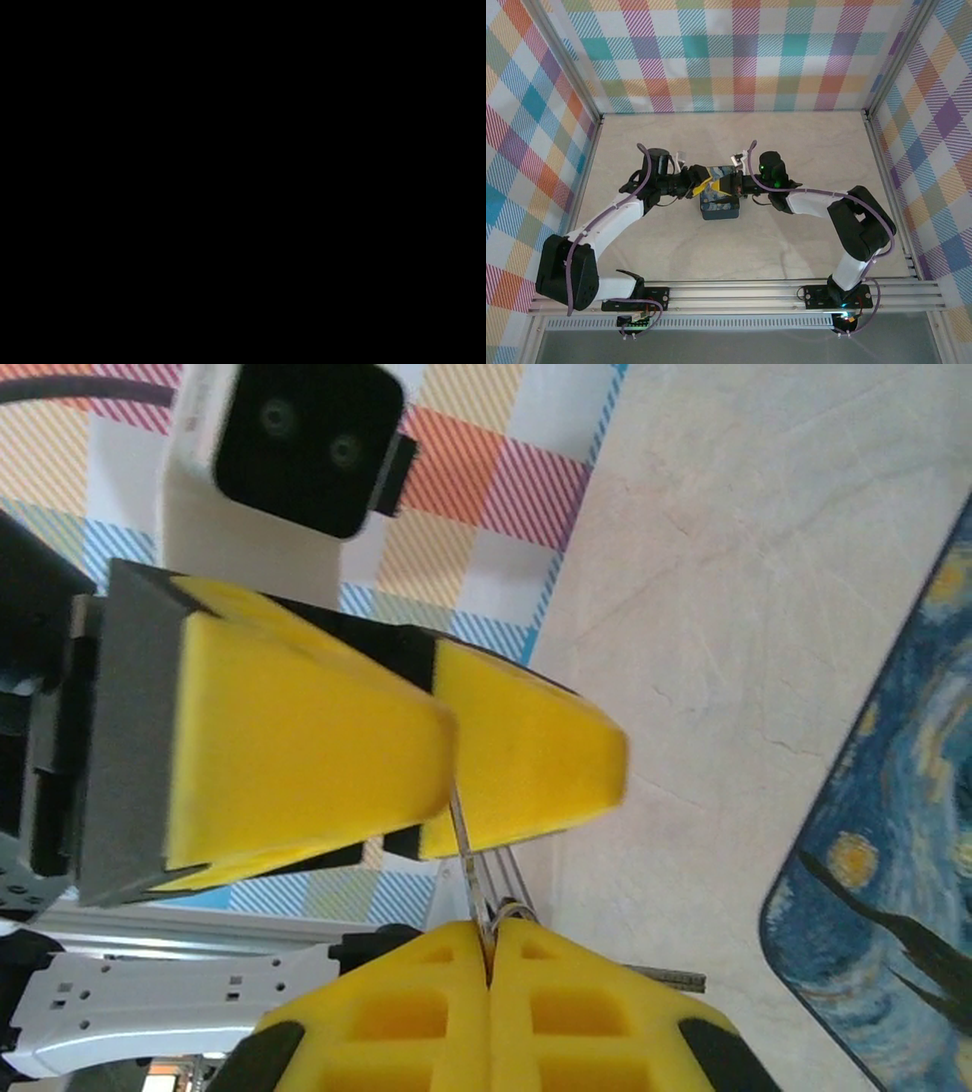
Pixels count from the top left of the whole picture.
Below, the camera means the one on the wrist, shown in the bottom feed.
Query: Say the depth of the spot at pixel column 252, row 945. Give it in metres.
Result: 0.66 metres.
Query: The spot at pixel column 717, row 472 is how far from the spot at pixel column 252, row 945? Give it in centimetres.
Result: 64 centimetres.
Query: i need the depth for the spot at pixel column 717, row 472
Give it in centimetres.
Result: 35 centimetres.
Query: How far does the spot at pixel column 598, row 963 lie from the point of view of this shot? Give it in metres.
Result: 0.07 metres.
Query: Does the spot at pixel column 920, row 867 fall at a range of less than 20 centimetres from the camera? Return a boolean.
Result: True
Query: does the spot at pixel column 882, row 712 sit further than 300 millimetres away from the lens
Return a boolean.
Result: False
